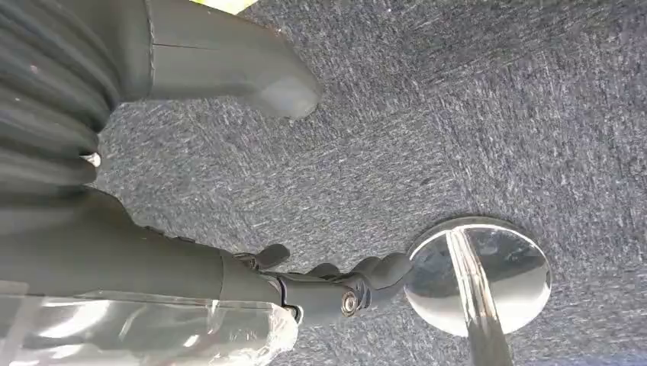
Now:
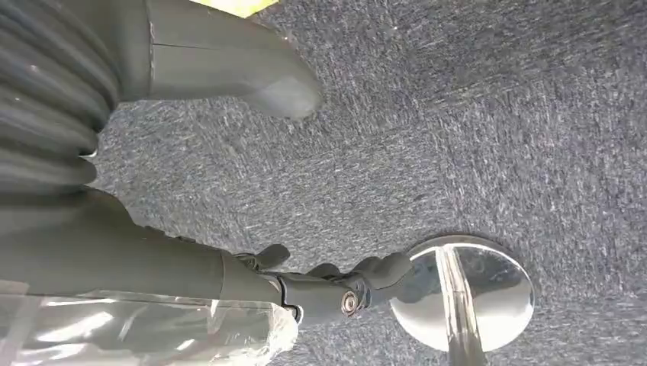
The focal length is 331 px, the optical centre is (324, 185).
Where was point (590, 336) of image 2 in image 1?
[611, 311]
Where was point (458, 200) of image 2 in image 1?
[465, 181]
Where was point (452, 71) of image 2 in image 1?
[450, 49]
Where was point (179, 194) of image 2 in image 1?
[185, 197]
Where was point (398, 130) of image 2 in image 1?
[400, 114]
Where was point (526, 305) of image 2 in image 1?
[544, 283]
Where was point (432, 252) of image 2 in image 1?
[443, 236]
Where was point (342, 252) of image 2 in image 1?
[352, 243]
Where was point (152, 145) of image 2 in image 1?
[155, 149]
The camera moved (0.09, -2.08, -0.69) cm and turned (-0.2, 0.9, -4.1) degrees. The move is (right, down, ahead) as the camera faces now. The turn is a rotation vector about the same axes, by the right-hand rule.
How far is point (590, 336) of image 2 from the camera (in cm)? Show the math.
Match in image 1: (611, 311)
Lens distortion: small
With the camera's turn undone = (611, 311) rotated by (0.2, -0.9, 4.1) degrees = (592, 328)
Parallax in y = 328 - 336 = -8 px, too small to triangulate
Estimated depth ≈ 72.7 cm
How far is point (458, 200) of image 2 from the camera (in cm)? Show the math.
Match in image 1: (465, 181)
Lens distortion: small
With the camera's turn undone = (465, 181) rotated by (0.2, -0.9, 4.1) degrees = (459, 190)
Parallax in y = 190 - 200 = -10 px
Pixels from centre = 190 - 185 = 5 px
Depth = (focal length × move down - pixels from centre × move ahead) / parallax = (331 × (-2.08) - 5 × (-0.69)) / (-10) = (-688.48 - (-3.45)) / (-10) = -685.03 / (-10) = 68.5 cm
